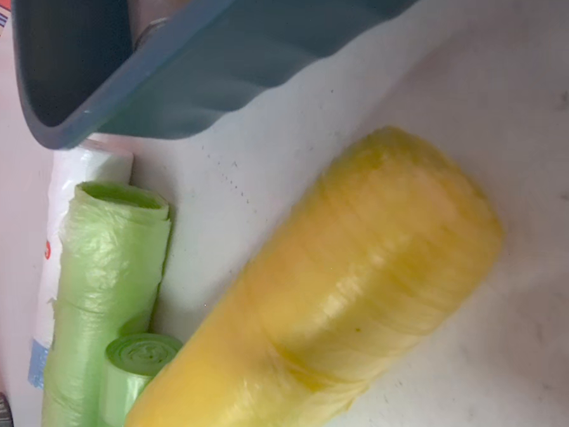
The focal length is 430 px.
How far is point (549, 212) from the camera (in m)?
0.110
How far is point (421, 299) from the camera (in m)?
0.107
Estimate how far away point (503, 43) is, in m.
0.117
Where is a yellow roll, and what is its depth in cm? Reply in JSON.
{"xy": [385, 247], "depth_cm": 10.1}
